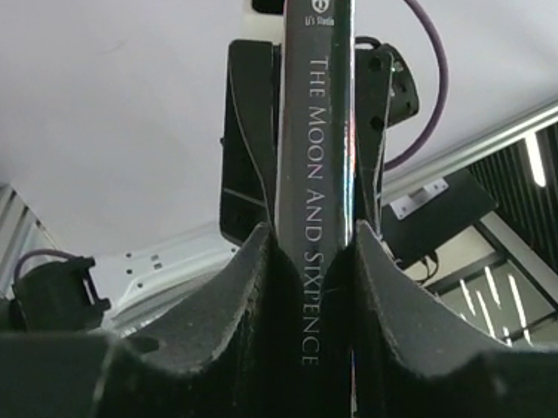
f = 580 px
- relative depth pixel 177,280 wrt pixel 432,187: -18.4 in.
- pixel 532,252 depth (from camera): 175.1 in.
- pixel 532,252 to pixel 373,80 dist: 181.2 in.
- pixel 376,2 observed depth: 32.8 in.
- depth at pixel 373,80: 11.4 in.
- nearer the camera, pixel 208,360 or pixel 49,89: Pixel 208,360.
